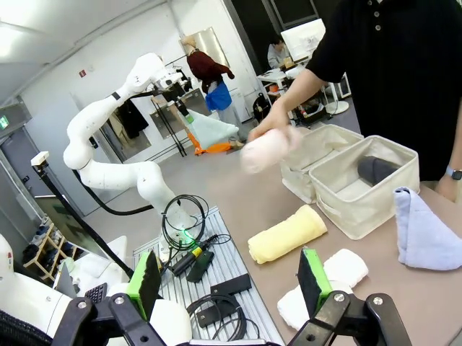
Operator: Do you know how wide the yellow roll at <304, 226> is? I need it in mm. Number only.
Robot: 81
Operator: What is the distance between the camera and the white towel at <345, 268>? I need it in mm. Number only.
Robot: 518
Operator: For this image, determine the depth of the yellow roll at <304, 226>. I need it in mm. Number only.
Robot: 693
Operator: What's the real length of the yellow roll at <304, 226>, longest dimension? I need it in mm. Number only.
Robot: 216
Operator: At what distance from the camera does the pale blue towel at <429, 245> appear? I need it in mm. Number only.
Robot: 442
